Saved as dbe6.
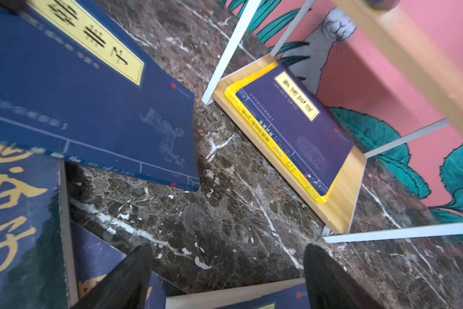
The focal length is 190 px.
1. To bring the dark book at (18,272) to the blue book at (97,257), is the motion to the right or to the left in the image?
Right
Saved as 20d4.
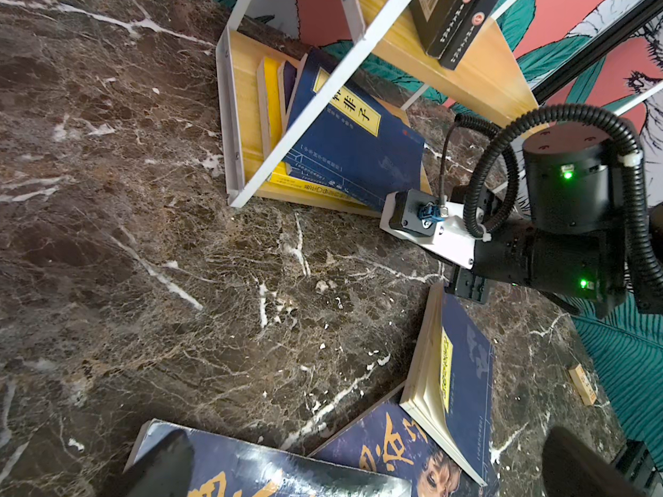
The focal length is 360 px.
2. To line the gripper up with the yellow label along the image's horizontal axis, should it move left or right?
Right
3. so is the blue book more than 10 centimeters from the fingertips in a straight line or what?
Yes
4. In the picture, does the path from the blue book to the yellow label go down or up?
Up
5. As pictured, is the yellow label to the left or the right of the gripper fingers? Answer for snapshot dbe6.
Left
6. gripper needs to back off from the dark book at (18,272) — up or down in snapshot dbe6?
Up
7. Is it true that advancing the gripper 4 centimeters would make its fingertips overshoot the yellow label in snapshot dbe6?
No
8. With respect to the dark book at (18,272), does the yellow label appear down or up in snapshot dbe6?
Up
